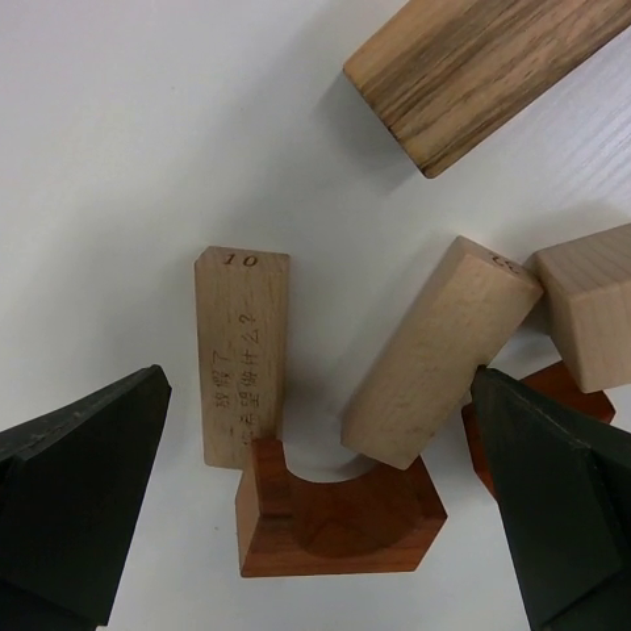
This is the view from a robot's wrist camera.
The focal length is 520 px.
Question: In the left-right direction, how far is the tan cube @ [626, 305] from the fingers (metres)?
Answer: right by 0.074

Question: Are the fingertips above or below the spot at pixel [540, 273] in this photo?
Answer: Below

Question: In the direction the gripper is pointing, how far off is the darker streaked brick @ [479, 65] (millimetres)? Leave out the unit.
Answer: 18

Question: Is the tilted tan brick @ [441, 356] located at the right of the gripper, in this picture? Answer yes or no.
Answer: Yes

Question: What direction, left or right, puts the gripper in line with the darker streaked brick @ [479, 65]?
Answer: right

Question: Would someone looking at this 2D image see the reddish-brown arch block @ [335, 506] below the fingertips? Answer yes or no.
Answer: Yes

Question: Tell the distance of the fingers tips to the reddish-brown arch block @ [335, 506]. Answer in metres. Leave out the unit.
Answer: 0.051

